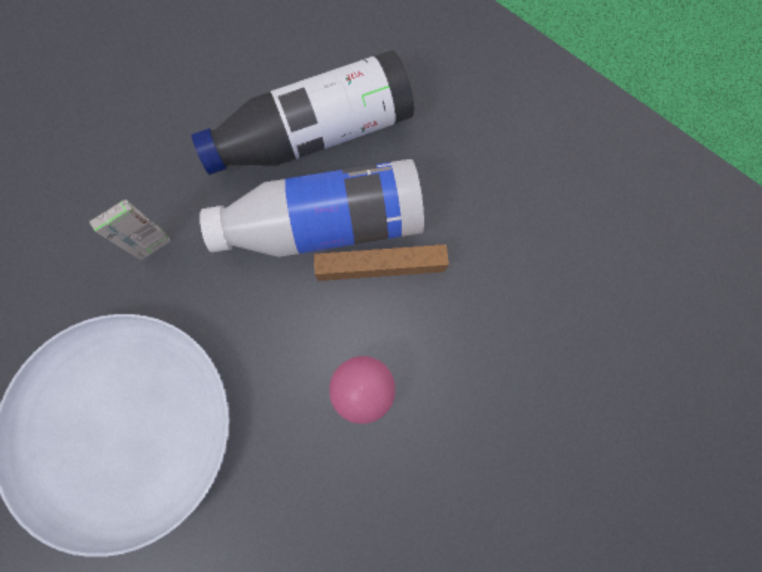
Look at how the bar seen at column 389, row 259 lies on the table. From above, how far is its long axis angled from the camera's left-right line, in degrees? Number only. 4
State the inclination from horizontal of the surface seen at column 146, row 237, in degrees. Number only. 90
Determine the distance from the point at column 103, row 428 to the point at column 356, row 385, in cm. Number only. 18
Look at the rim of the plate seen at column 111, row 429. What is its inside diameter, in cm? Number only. 14
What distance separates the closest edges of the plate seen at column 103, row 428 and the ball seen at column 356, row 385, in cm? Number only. 7
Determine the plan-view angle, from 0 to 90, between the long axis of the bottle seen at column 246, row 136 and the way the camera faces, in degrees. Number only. 66
